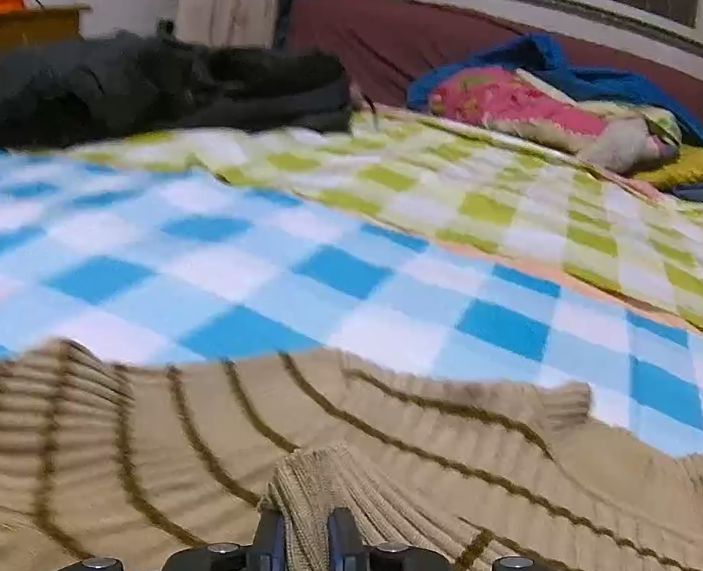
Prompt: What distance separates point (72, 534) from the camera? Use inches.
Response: 5.5in

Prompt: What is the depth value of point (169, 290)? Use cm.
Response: 31.2cm

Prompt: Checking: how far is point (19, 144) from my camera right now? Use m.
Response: 0.641m

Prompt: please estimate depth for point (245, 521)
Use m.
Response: 0.166m

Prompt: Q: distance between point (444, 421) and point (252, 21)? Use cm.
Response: 217.2cm

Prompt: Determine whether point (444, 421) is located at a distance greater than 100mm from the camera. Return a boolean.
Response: True

